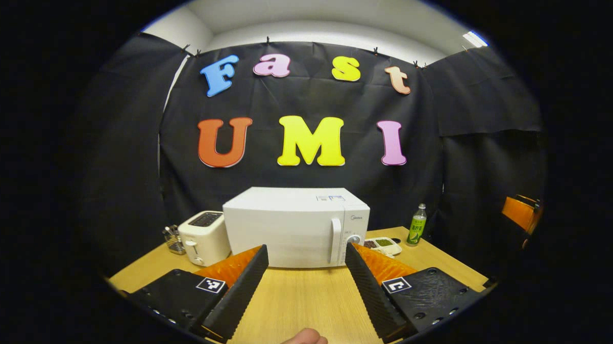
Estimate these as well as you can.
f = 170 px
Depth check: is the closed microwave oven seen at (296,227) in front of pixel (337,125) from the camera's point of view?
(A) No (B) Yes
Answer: B
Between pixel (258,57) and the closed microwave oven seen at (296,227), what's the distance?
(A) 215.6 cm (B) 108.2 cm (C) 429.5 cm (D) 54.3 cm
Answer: B
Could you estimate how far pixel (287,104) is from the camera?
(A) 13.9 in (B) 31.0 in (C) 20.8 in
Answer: B
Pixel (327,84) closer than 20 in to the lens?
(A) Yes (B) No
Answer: B
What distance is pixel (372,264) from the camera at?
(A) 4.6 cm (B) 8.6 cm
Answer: B
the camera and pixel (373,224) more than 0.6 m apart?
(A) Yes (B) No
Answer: A
